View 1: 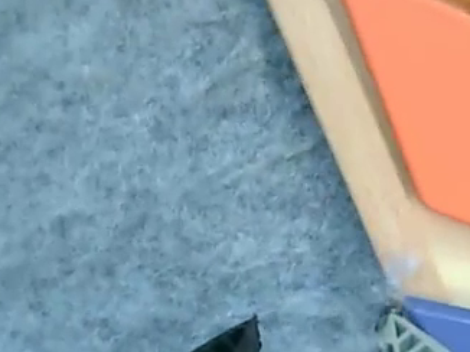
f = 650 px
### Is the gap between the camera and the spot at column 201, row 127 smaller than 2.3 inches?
No

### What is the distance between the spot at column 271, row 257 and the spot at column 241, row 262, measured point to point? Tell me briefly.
Somewhere around 0.3 inches.

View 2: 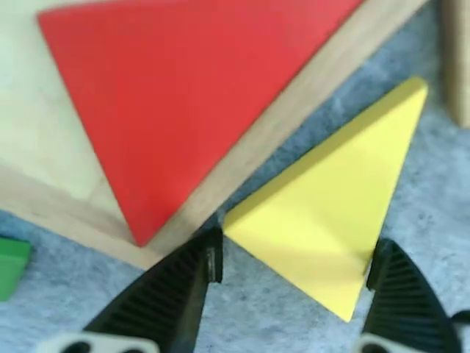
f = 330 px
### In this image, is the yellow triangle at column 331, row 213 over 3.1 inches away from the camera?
Yes

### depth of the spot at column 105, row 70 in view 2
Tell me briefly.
Roughly 3.1 inches from the viewpoint.

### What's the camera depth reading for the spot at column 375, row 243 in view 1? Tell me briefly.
Around 5.3 inches.

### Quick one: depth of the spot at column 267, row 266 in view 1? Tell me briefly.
Maybe 5.5 inches.

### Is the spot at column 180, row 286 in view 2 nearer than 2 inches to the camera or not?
No

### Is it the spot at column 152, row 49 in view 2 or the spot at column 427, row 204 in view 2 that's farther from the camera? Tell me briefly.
Farther: the spot at column 427, row 204 in view 2

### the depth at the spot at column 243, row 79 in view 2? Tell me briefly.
3.1 inches.

